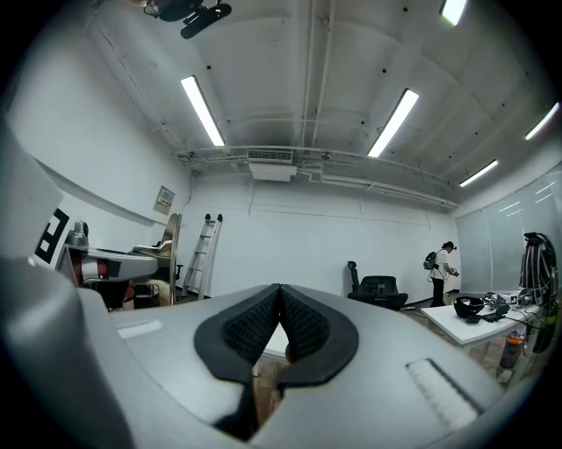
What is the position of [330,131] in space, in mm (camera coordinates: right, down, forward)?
(2084, -3491, 4361)

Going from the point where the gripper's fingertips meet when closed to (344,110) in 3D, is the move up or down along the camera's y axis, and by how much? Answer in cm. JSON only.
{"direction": "up", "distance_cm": 383.2}

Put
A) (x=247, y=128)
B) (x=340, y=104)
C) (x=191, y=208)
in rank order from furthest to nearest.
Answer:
1. (x=191, y=208)
2. (x=247, y=128)
3. (x=340, y=104)

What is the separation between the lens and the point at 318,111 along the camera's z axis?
3.37 m

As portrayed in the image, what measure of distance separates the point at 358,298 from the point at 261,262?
4.03 m

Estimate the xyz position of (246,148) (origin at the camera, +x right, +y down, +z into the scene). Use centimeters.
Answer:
(-131.5, -320.5, 529.3)

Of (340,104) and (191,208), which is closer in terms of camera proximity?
(340,104)

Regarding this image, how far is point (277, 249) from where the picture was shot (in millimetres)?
5347

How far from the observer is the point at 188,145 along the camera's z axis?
4.95 meters

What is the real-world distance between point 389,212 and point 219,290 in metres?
8.54

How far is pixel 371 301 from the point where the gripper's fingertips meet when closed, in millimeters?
2404

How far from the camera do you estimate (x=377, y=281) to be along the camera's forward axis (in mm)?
1786

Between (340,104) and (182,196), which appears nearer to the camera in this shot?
(340,104)

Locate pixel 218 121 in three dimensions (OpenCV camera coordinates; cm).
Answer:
(-223.1, -386.4, 413.9)

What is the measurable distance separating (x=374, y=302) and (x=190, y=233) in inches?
282.73

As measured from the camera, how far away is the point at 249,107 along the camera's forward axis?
3623 mm

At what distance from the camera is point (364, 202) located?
548.0cm

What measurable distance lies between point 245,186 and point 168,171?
12.344 feet

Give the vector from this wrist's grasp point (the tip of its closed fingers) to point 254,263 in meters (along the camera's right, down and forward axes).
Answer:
(-0.911, 1.645, 5.181)

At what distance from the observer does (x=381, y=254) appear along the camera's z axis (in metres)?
4.73

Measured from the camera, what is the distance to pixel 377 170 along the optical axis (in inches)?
205.36

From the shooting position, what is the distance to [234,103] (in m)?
3.45

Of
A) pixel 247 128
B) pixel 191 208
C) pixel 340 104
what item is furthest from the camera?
pixel 191 208

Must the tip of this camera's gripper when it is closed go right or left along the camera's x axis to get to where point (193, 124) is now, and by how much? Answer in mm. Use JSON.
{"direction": "left", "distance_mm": 3199}

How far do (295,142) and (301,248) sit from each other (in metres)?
4.29

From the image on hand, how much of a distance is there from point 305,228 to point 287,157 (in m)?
2.88
